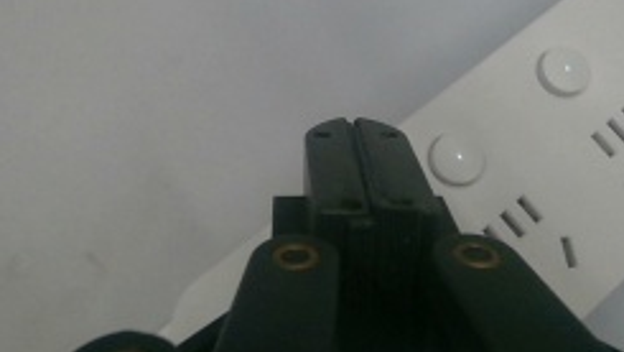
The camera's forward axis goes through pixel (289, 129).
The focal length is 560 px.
How many centimeters is the round switch button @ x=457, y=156 from the camera along each axis? The axes are x right, y down, z forward; give signed x, y, z.
Answer:
(4.5, 0.7, 14.8)
Estimate the camera-relative 3D coordinates of the power strip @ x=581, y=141. Units: centimeters. Axes: x right, y down, z forward.
Answer:
(8.1, 0.3, 15.2)
